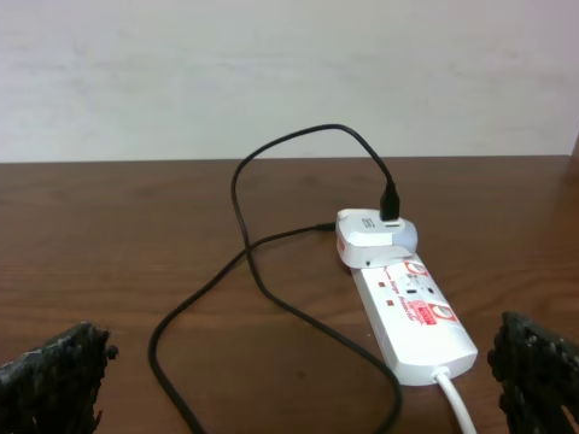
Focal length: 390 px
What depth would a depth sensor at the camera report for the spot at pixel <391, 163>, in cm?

62.7

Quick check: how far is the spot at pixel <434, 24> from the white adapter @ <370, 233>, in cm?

37.9

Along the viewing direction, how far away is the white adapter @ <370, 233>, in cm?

34.1

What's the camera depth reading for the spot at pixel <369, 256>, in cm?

34.4

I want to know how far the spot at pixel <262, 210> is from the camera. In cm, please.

48.6

